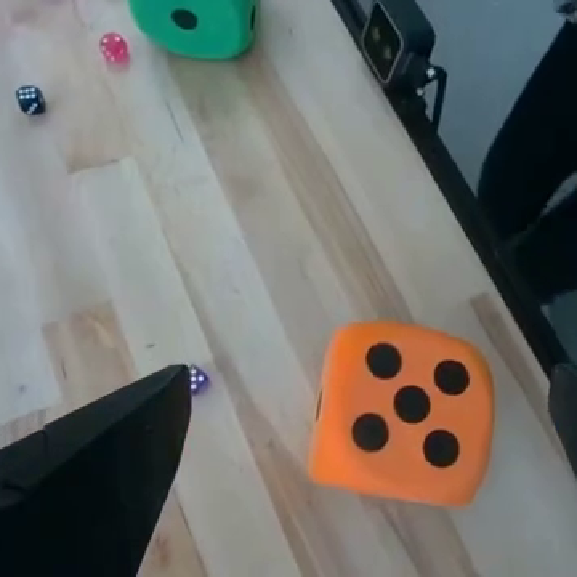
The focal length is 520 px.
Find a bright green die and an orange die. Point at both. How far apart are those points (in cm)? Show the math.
Bright green die: at (202, 29), depth ≈ 35.2 cm
Orange die: at (403, 438), depth ≈ 22.9 cm
Offset across the image ≈ 27.1 cm
Depth offset = 35.2 - 22.9 = 12.3 cm
Straight-line distance = sqrt(offset across the image^2 + depth offset^2) = sqrt(27.1^2 + 12.3^2) = 29.8 cm
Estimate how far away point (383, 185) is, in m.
0.362
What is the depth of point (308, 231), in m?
0.345
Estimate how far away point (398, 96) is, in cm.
37.7
